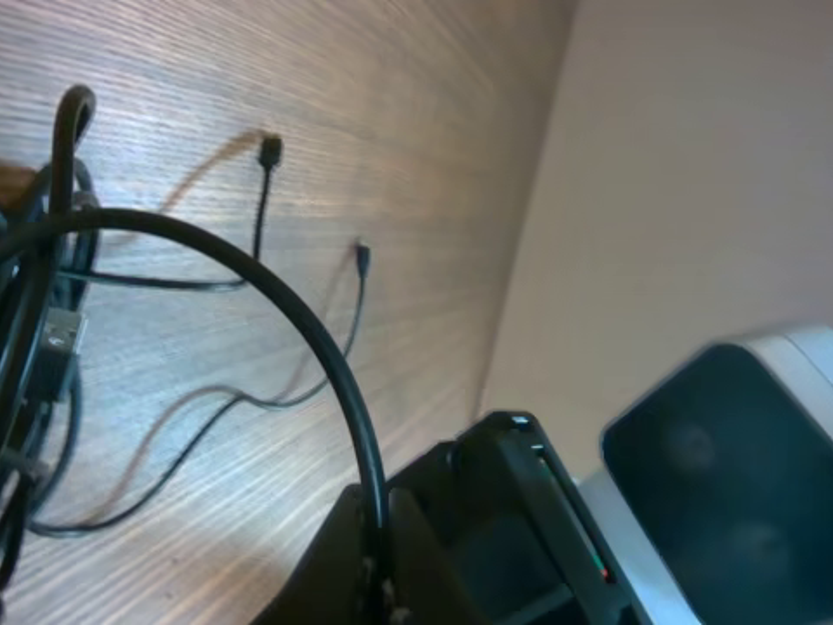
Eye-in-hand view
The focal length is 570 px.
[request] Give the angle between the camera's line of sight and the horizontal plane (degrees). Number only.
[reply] 19
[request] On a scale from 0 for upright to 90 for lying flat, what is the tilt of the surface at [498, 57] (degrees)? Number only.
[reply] 90
